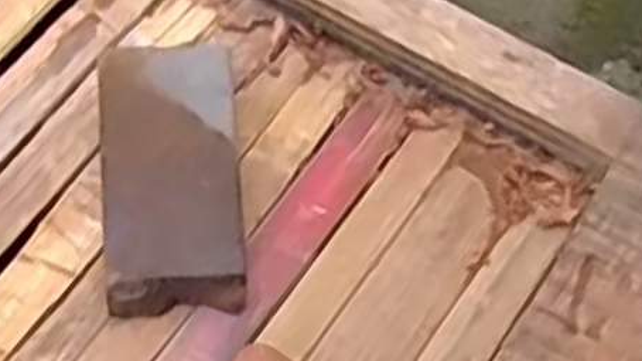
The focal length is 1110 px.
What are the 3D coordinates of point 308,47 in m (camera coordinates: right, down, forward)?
(-0.005, -0.053, 0.450)

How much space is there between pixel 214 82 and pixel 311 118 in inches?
1.84

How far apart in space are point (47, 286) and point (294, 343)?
0.091 m

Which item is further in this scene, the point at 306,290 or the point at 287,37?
the point at 287,37

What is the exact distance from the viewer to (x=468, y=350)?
393 mm

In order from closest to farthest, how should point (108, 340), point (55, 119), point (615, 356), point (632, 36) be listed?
point (615, 356)
point (108, 340)
point (55, 119)
point (632, 36)

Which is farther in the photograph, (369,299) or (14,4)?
(14,4)

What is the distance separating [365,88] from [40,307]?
0.154 metres

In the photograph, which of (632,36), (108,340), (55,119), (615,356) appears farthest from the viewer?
(632,36)

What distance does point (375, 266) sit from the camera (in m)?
0.408

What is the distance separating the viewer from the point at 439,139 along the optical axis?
435 millimetres

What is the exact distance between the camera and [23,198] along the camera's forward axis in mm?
408

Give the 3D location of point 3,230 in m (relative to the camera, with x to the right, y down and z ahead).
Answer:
(-0.117, 0.018, 0.401)

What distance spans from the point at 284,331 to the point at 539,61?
14.9cm

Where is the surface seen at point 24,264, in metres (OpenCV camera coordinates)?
(-0.107, 0.030, 0.394)

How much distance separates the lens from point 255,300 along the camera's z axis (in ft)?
1.301

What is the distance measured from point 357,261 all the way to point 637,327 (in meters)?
0.105

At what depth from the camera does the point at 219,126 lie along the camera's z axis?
0.404 m

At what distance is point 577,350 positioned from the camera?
0.342 metres

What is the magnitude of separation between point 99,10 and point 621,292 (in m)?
0.229

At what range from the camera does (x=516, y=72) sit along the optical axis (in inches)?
17.09

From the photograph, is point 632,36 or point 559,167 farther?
point 632,36

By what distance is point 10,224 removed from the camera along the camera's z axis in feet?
1.319
